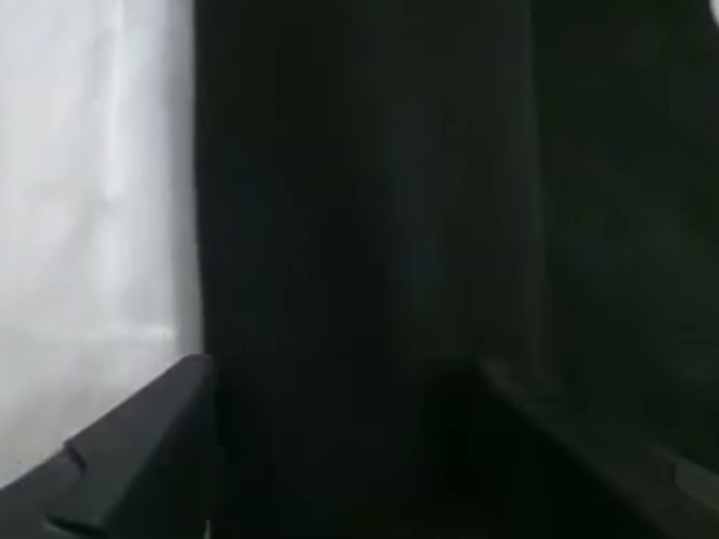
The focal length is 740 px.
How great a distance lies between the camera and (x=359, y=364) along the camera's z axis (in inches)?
5.01

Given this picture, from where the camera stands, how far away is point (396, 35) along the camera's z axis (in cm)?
14.2

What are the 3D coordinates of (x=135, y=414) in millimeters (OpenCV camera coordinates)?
(-25, 16, 80)

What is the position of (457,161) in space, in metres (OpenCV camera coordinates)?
(0.018, -0.020, 0.140)

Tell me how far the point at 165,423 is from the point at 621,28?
149 millimetres

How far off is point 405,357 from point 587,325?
0.04m

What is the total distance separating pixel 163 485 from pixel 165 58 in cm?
9.2

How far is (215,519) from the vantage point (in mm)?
116

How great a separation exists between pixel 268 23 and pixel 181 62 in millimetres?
18

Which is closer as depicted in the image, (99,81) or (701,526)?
(701,526)

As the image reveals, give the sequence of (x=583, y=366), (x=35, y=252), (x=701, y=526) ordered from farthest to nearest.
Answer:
(x=583, y=366), (x=35, y=252), (x=701, y=526)

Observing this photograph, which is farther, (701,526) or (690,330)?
(690,330)

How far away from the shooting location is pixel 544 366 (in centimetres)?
14.2

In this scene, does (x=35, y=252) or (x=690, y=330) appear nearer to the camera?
(x=35, y=252)

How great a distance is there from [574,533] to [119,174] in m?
0.09

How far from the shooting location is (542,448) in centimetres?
8.5

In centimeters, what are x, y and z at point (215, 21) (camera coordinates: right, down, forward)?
(-2.7, -4.7, 13.6)

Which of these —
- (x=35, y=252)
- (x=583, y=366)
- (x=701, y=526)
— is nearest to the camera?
(x=701, y=526)

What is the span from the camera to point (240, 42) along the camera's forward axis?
0.447 ft

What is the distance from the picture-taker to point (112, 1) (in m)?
0.14

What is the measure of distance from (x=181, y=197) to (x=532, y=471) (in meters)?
0.08

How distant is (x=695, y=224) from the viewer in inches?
6.65

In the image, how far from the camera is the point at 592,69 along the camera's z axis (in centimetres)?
17.3
